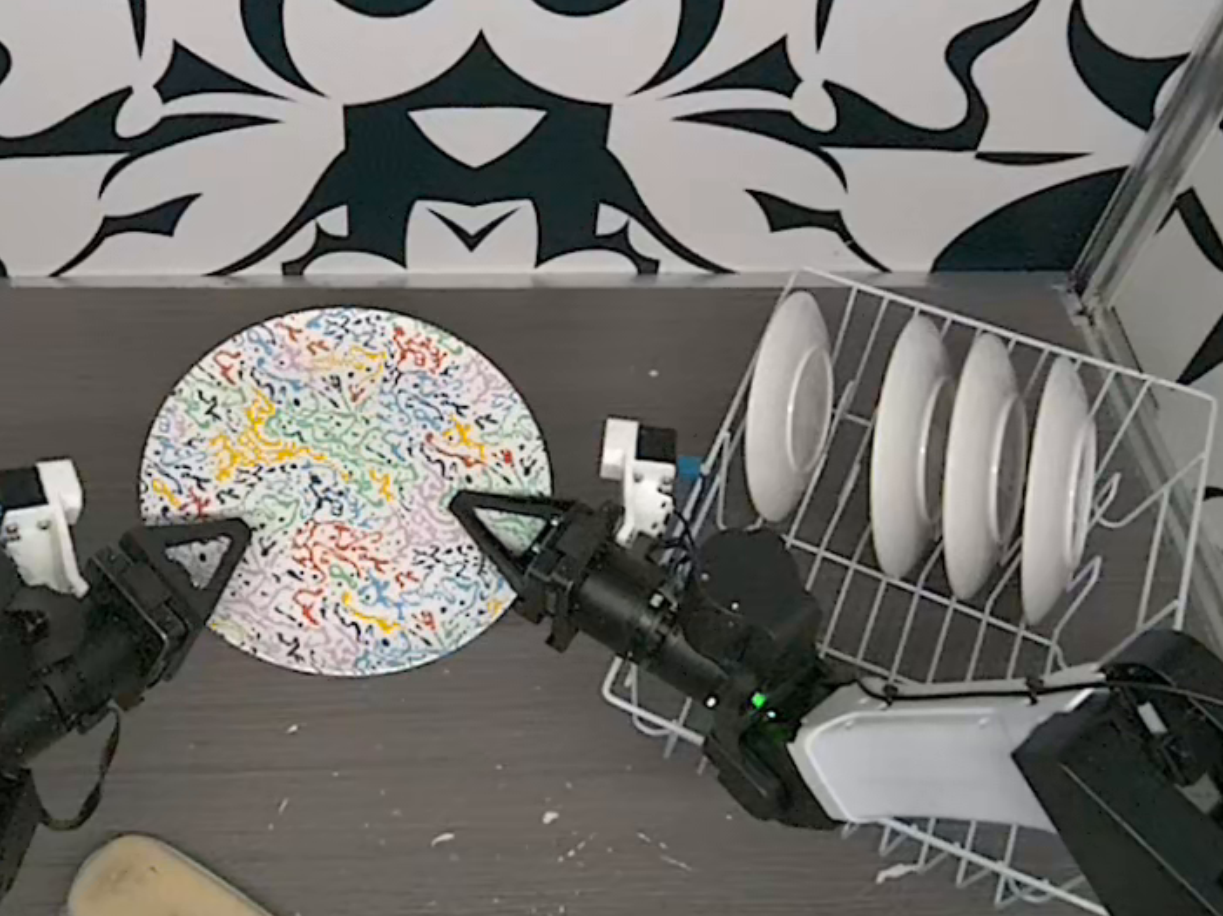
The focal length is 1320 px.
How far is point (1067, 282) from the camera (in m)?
1.281
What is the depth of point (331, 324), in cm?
88.4
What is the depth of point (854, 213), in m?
1.240
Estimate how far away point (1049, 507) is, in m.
0.922
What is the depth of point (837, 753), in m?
0.666
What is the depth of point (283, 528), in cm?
81.5
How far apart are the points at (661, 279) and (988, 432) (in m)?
0.413
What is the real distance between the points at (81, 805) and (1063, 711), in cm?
48.3
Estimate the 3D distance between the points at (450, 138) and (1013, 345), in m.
0.503
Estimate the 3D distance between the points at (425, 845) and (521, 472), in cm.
26.8
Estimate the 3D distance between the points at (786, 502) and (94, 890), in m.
0.570
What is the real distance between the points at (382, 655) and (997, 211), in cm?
79.8
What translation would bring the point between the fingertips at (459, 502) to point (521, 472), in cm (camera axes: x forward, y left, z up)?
1.0, -4.0, 1.8
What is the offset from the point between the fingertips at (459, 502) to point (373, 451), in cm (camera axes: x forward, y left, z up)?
1.3, 5.4, 3.2
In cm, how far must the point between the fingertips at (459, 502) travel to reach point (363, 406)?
9.0
